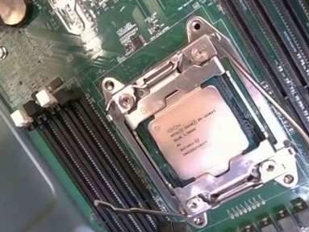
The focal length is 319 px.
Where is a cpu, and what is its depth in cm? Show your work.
Location: (199, 138)
Endpoints: (177, 101), (222, 172)
Apparent size = √((222 − 177)² + (172 − 101)²) = 84 px
Actual size ≈ 4.5 cm
Depth = focal length × actual size ÷ apparent size = 319 × 4.5 ÷ 84 = 17.1 cm
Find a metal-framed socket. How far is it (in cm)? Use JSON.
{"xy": [132, 102], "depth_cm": 17.0}
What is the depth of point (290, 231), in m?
0.172
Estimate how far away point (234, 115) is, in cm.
16.2
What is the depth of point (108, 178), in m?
0.192
